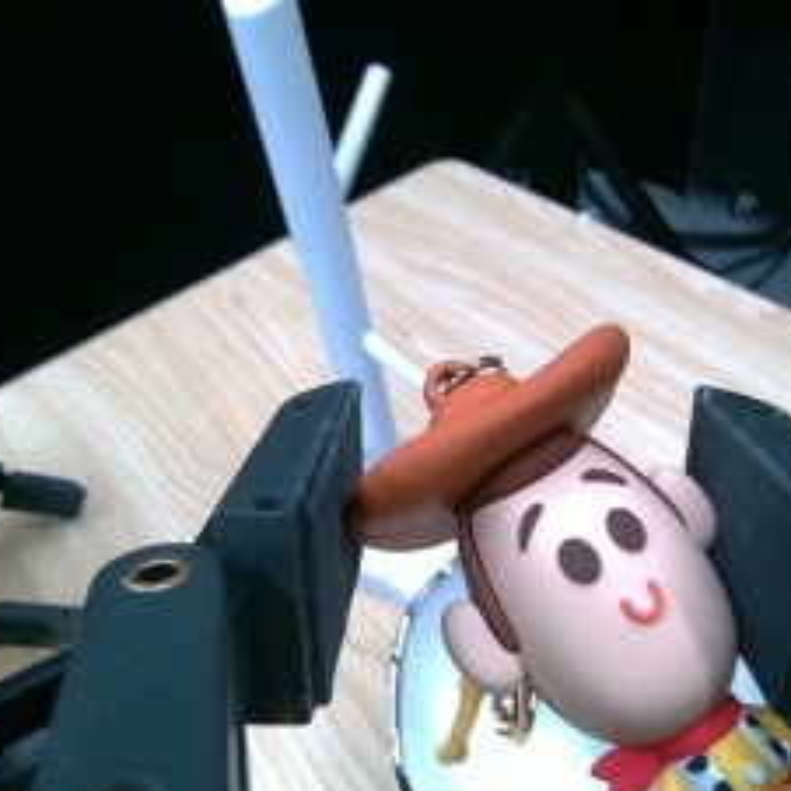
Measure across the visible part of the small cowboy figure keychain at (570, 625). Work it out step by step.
Real size ≈ 3.2 cm
Opposite edges: (467, 676), (706, 559)
Apparent size = √((706 − 467)² + (676 − 559)²) = 266 px
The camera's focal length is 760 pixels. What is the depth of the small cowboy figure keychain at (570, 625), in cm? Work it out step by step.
Depth = focal length × real size ÷ apparent size = 760 × 3.2 ÷ 266 = 9.1 cm
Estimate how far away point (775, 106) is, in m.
1.355
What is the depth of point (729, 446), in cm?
9.3
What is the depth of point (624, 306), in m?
0.493
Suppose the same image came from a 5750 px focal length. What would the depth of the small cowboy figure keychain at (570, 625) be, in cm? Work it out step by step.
Depth = focal length × real size ÷ apparent size = 5750 × 3.2 ÷ 266 = 69.2 cm
